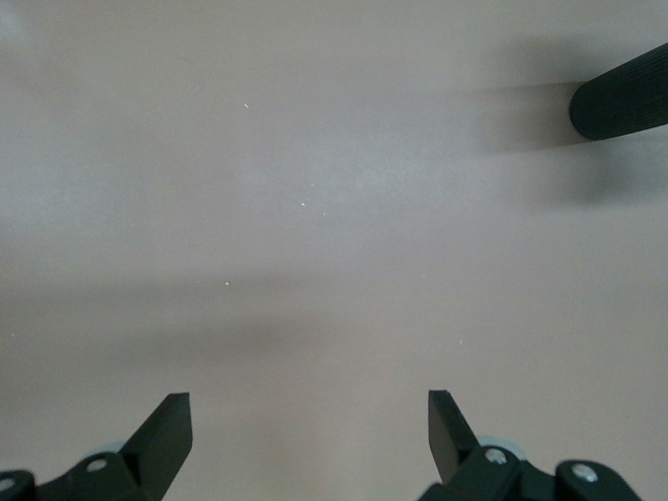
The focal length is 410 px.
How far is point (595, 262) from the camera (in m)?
0.661
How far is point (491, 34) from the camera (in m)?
0.615
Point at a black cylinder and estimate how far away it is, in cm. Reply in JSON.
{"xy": [622, 104], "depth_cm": 52.5}
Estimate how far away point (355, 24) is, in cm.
60.5
